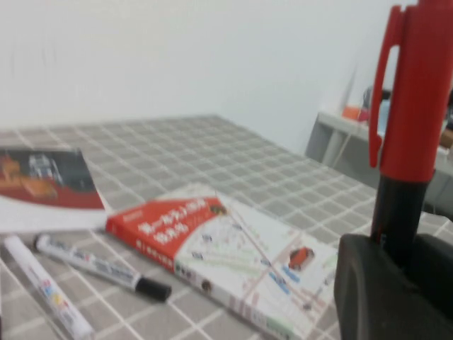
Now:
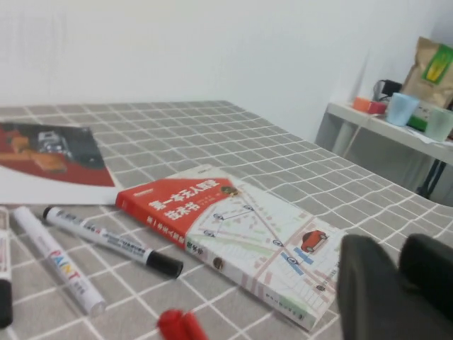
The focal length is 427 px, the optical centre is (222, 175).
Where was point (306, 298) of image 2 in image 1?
[293, 318]
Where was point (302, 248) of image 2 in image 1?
[289, 267]
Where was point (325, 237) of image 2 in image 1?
[313, 253]
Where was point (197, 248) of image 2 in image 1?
[186, 272]
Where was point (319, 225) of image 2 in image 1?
[307, 241]
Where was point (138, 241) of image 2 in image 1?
[127, 266]
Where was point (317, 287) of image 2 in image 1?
[303, 307]
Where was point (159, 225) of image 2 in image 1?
[148, 249]
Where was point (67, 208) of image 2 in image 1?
[57, 235]
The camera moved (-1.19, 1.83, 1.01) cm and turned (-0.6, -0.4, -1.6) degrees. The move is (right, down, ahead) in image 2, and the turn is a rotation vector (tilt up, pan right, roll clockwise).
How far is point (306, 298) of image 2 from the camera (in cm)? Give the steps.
Match in image 1: (293, 318)
Lens distortion: small
With the camera's turn undone = (293, 318) rotated by (0.6, 0.4, 1.6) degrees = (292, 315)
Shift in y = 315 - 298 = 17 px
Pixels from centre = 315 - 175 = 140 px
Depth = (focal length * move down - pixels from centre * move ahead) / shift = (427 * 1.83 - 140 * 1.01) / 17 = (781.41 - 141.4) / 17 = 640.01 / 17 = 37.6 cm
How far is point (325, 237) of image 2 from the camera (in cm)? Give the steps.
Match in image 1: (313, 253)
Lens distortion: small
With the camera's turn undone = (313, 253) rotated by (0.6, 0.4, 1.6) degrees = (314, 251)
Shift in y = 251 - 237 = 14 px
Pixels from centre = 251 - 175 = 76 px
Depth = (focal length * move down - pixels from centre * move ahead) / shift = (427 * 1.83 - 76 * 1.01) / 14 = (781.41 - 76.76) / 14 = 704.65 / 14 = 50.3 cm
